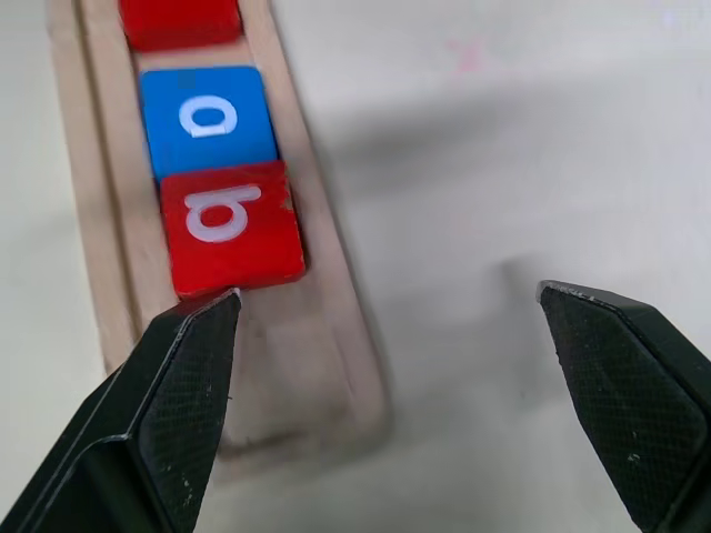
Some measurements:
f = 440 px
Looking at this photo, what's the depth of the spot at column 57, row 274 in m? Just the number.
Answer: 0.105
The spot at column 74, row 113 — depth in m? Just the number.
Answer: 0.113
Is it the case that the spot at column 169, row 512 is closer to the camera than the spot at column 629, row 268? True or false?
Answer: true
Estimate depth: the spot at column 86, row 77. Answer in m. Just the number.
Answer: 0.115
Taking 0.062 metres as the threshold, is the spot at column 121, row 122 beyond it from the camera? True or false?
Answer: true
Please report the distance between the lens and the spot at column 333, row 294. Answer in m. Just the number.
Answer: 0.111
How far are the spot at column 169, row 512 and the spot at column 629, row 268 from each other in m? Just the number.
Answer: 0.133
